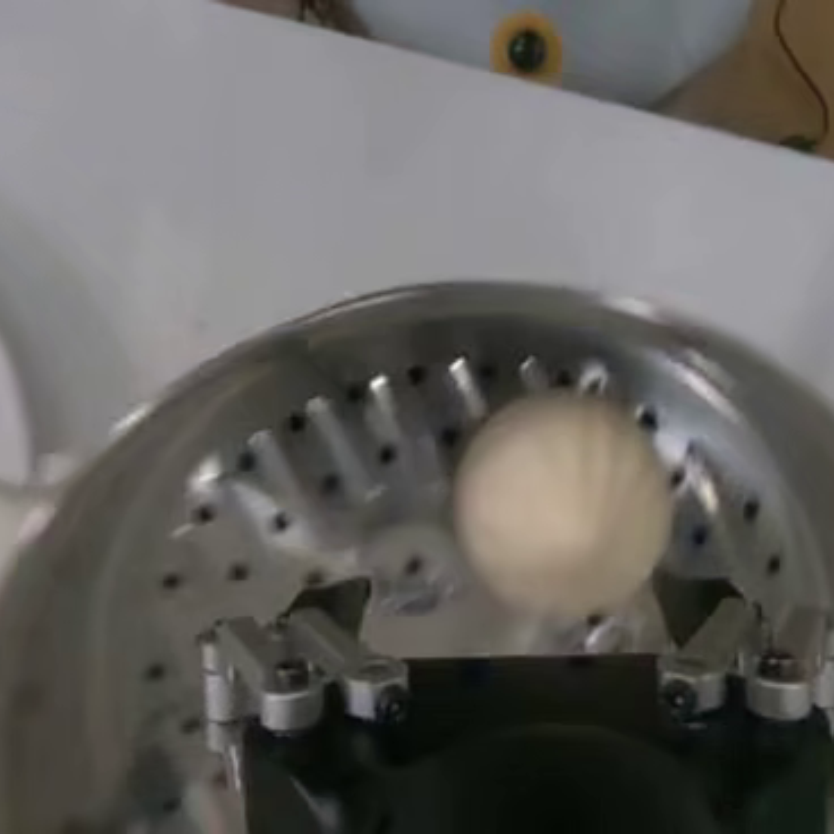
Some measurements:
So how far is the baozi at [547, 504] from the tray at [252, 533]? My estimate is 11.1cm.
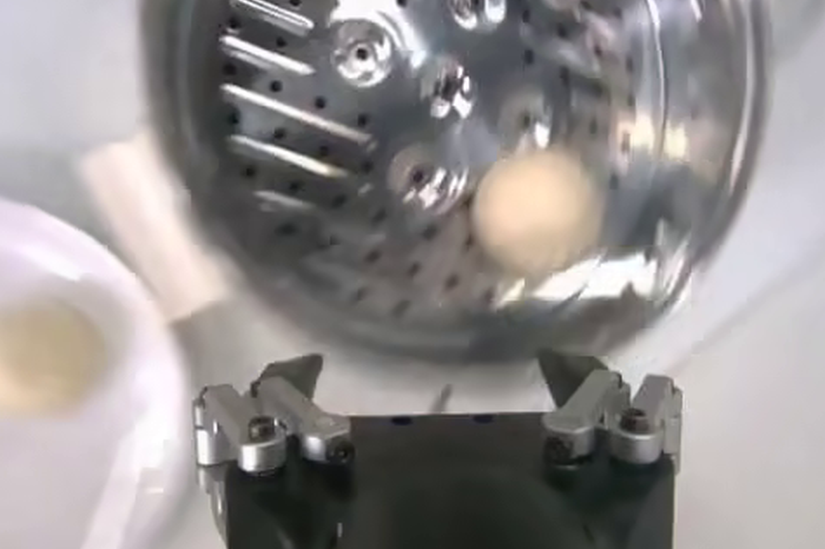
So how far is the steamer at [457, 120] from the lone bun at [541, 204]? My estimate is 7.0cm.
